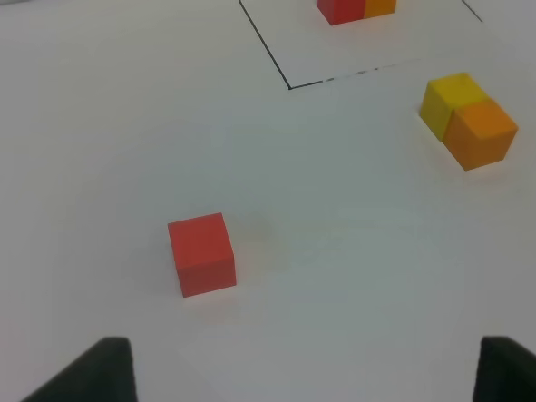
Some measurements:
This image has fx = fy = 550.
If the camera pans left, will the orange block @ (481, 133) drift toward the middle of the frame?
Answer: no
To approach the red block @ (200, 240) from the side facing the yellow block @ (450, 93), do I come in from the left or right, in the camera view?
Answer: right
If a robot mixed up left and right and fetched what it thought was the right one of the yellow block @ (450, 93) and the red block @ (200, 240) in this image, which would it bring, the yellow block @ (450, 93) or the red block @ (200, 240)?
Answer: the red block
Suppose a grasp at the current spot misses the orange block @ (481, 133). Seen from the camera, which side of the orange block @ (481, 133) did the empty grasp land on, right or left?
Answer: left
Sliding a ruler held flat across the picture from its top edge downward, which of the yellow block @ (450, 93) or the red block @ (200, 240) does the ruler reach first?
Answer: the yellow block
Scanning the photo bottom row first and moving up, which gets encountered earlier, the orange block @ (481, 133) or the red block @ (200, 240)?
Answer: the red block
